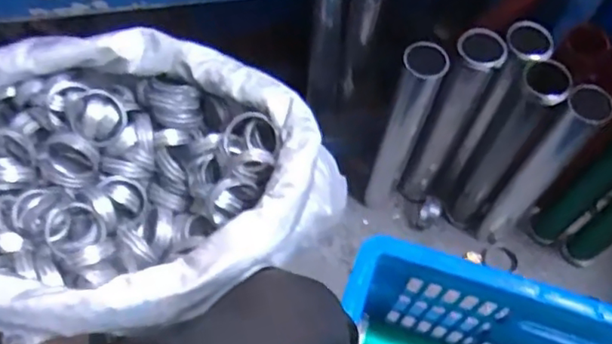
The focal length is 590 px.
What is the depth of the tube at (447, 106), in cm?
90.5
